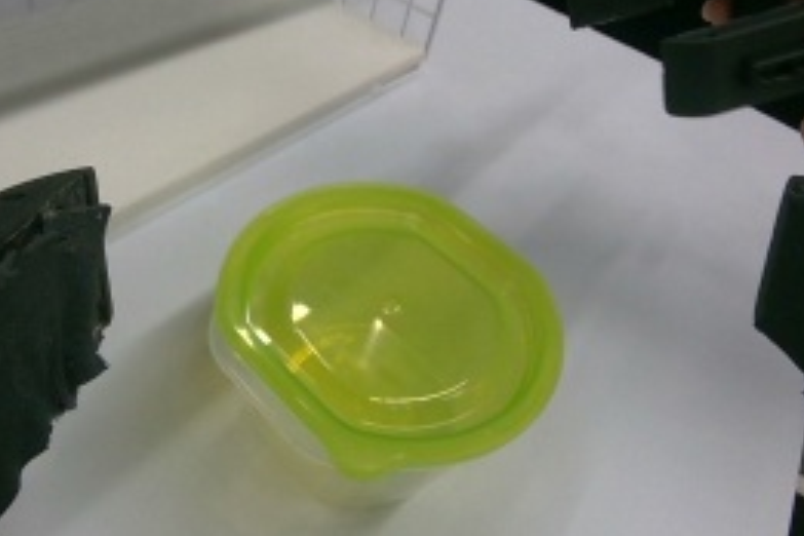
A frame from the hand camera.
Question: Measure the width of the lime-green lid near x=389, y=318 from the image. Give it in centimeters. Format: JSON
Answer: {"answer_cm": 10.0}

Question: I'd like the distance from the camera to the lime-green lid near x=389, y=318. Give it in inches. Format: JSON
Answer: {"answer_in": 8.4}

